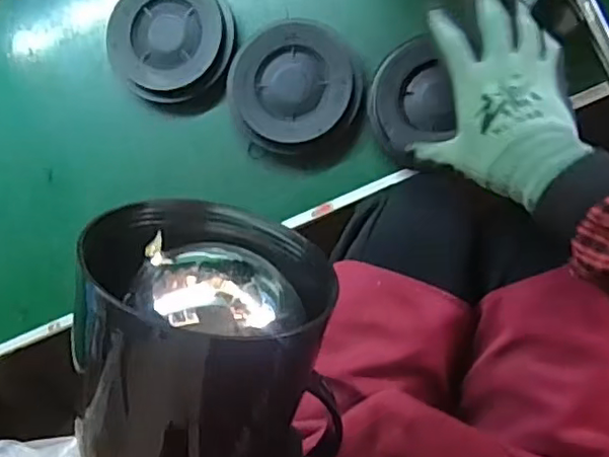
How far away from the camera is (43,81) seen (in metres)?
0.650

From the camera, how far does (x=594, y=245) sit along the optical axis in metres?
0.391

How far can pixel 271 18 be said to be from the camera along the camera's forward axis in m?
0.604

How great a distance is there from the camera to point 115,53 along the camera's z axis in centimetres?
60.9

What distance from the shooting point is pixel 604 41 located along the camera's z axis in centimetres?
50.8

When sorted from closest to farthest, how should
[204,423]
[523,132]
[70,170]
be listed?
[204,423], [523,132], [70,170]

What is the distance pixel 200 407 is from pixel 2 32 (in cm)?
52.1

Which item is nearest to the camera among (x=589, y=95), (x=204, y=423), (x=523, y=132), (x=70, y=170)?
(x=204, y=423)

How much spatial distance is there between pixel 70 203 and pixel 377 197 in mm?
313

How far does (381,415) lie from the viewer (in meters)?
0.485

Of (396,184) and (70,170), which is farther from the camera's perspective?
(70,170)

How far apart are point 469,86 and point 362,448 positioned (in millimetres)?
284

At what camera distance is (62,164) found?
64.3 cm

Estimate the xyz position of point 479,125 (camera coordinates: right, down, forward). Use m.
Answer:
(0.126, -0.074, 0.458)

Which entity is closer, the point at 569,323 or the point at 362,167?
the point at 569,323

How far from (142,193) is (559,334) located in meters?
0.401

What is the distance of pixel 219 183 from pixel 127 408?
0.322m

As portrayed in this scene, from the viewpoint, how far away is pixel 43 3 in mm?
654

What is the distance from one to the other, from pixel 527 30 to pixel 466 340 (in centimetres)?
26.6

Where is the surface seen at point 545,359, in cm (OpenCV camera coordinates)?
(19.2, 10.5, 49.9)

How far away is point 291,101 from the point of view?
578mm

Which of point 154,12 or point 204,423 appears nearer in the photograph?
point 204,423

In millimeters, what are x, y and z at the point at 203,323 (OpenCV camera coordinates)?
(-54, 51, 328)
